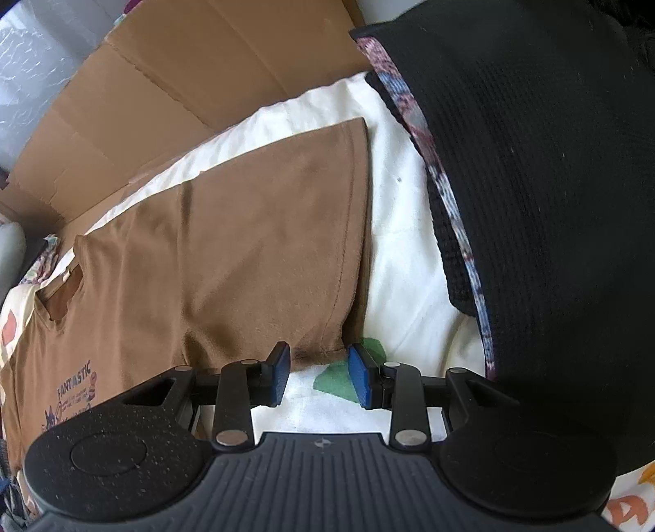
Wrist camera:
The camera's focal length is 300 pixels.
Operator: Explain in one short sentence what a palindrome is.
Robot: A palindrome is a word or phrase that reads the same forwards and backwards.
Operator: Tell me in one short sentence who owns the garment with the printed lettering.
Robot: I can't tell from the photo who owns it.
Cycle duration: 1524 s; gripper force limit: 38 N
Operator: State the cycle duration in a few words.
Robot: 1524 s
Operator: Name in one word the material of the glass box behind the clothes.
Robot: Cardboard
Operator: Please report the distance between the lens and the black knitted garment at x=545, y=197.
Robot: Roughly 8.0 centimetres
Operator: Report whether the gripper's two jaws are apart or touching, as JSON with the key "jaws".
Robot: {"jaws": "apart"}
